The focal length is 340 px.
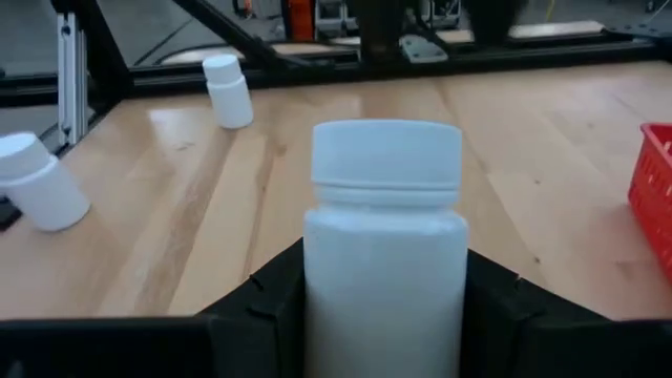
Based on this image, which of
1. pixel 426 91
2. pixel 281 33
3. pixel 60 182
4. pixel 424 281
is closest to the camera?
pixel 424 281

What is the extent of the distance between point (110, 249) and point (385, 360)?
0.256 meters

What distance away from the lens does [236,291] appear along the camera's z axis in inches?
2.68

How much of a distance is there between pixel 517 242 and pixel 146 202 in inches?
11.66

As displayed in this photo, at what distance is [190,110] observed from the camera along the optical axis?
16.61 inches

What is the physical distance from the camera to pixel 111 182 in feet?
1.043

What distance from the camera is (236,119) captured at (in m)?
0.371

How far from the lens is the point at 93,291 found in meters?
0.224

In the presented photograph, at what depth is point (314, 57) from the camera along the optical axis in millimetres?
474

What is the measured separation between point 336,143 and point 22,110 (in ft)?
1.934

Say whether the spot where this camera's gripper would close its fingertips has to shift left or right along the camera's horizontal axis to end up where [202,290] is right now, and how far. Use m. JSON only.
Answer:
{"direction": "left", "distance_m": 0.099}

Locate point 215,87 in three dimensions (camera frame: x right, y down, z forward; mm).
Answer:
(-125, -106, 346)

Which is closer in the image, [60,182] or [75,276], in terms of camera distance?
[75,276]

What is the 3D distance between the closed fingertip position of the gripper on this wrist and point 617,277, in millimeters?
191

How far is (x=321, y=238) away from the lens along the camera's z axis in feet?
0.246

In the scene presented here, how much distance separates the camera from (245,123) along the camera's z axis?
37.8cm

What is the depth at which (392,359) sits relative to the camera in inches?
2.80

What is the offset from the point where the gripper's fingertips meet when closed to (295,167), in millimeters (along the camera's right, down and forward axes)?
(-49, -41, 206)

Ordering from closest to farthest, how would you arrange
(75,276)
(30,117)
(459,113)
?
(75,276), (459,113), (30,117)

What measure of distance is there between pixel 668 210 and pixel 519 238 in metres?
0.084

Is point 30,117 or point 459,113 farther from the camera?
point 30,117

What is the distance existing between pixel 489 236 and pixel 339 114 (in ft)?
0.715

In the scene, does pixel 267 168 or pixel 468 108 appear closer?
pixel 267 168

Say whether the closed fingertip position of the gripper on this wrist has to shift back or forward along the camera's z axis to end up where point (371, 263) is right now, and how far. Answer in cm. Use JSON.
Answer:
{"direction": "back", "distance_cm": 4.0}

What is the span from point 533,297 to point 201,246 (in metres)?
0.232

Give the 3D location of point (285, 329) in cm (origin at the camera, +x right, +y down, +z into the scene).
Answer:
(-1.0, 2.7, 6.7)

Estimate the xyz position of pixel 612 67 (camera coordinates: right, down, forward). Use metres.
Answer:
(0.354, -0.159, 0.430)
